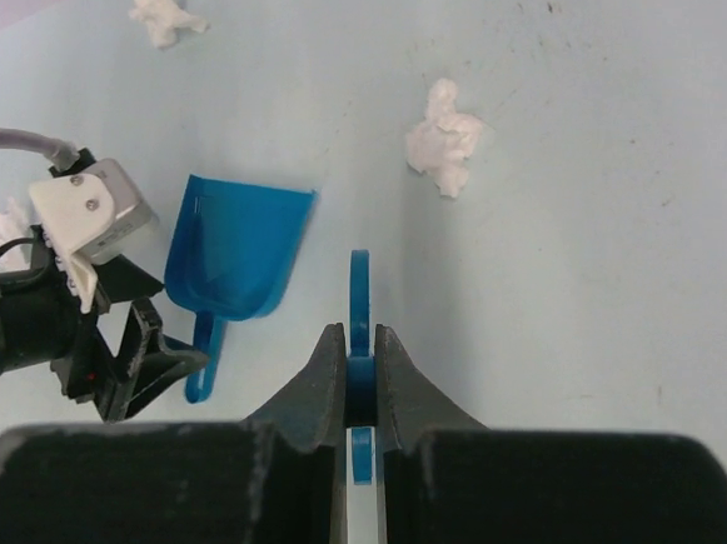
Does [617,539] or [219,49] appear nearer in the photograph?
[617,539]

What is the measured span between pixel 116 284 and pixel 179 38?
34.3 cm

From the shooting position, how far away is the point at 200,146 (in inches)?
18.21

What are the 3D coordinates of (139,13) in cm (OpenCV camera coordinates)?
(-21.7, -25.1, 47.5)

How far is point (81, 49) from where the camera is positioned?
559 mm

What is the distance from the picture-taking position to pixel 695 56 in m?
0.327

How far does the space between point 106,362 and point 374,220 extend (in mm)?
209

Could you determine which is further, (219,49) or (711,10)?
(219,49)

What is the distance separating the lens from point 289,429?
2.95 inches

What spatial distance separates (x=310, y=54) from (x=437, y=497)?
18.25 inches

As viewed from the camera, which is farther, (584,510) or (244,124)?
(244,124)

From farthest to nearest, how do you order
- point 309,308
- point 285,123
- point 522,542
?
point 285,123, point 309,308, point 522,542

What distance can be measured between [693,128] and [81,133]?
0.563 m

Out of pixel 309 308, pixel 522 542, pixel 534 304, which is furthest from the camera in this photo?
pixel 309 308

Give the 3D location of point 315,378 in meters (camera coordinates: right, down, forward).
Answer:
(-0.010, 0.022, 0.101)

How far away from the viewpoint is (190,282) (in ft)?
1.389

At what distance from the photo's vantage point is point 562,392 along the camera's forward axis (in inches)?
12.19

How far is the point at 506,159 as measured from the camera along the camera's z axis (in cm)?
35.7

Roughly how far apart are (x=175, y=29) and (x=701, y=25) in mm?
467

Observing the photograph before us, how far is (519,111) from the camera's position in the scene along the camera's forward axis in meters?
0.361

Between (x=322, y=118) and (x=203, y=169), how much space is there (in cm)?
12.4

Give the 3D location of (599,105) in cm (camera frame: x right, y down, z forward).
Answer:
(16.6, -11.7, 34.2)

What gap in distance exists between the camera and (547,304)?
0.324m
